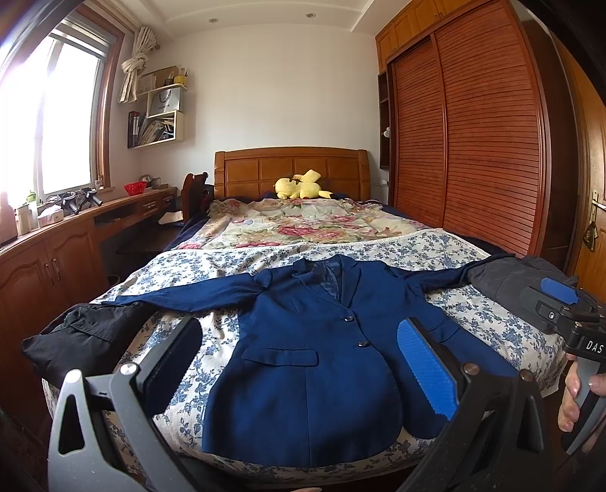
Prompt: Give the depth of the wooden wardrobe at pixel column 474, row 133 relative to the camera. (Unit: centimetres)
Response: 82.4 centimetres

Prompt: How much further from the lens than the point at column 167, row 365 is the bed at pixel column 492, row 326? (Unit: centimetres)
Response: 32.3 centimetres

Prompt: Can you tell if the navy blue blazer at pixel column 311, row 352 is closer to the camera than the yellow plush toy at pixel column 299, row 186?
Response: yep

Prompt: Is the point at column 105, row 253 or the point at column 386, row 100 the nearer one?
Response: the point at column 105, row 253

